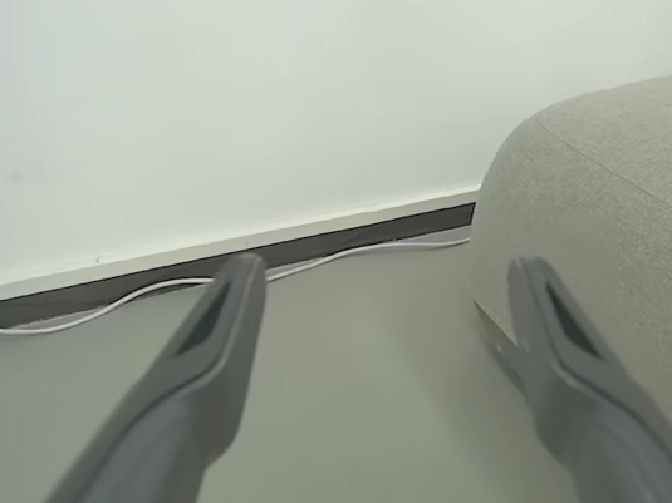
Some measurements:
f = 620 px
Prompt: please estimate depth for the surface at (450, 39)
Response: 77.4 cm

Prompt: Tell me the distance from the camera to the surface at (317, 434).
Response: 65.7 cm

Prompt: Give me the direct distance from the surface at (297, 161) to the surface at (317, 434).
Response: 34.5 cm

Prompt: Give me the depth of the surface at (43, 407).
Response: 68.1 cm

Prompt: Which is the closer of the two, the surface at (338, 502) or the surface at (290, 59)?
Response: the surface at (338, 502)

Prompt: Which is further into the scene, the surface at (297, 161) or the surface at (44, 37)?
Response: the surface at (297, 161)

Prompt: Between the surface at (450, 39) and the surface at (338, 502), what's the distance?
Response: 56.4 cm

